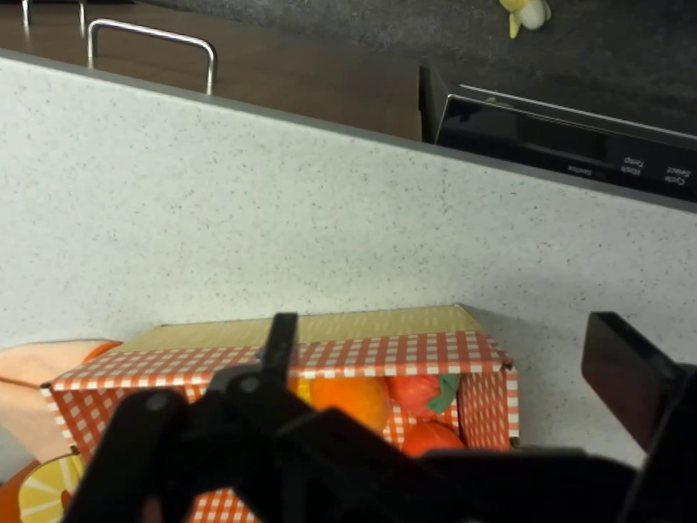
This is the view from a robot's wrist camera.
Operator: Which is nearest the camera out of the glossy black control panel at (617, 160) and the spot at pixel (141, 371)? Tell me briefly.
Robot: It's the spot at pixel (141, 371).
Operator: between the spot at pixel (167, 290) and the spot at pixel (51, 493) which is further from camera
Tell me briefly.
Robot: the spot at pixel (167, 290)
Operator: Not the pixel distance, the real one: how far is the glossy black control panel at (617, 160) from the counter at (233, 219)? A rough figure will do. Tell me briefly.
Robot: Looks like 0.26m.
